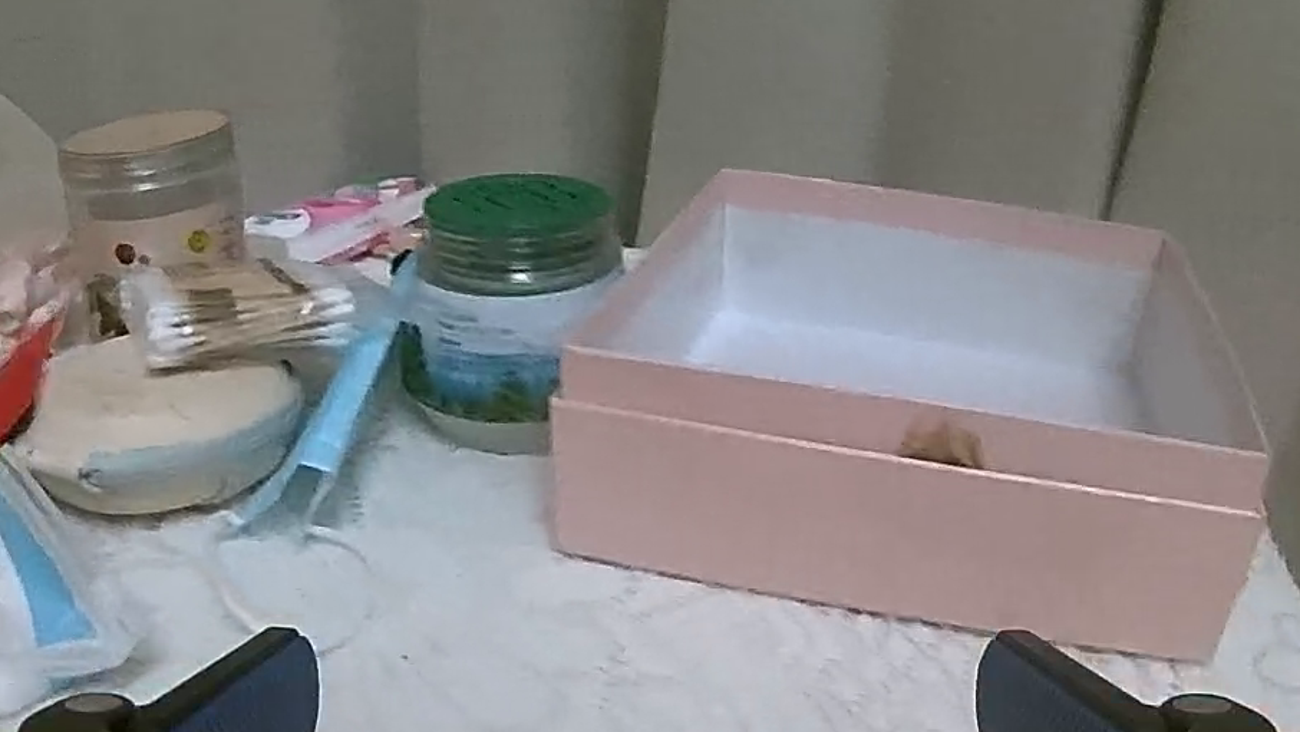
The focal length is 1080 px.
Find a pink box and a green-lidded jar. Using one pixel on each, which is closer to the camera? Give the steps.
Pink box: at (743, 398), depth ≈ 28.9 cm
Green-lidded jar: at (521, 256), depth ≈ 35.2 cm
Compare the depths: 28.9 < 35.2
Closer to the camera: pink box
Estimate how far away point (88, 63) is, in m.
0.549
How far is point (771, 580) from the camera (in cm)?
31.0
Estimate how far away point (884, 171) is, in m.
0.536
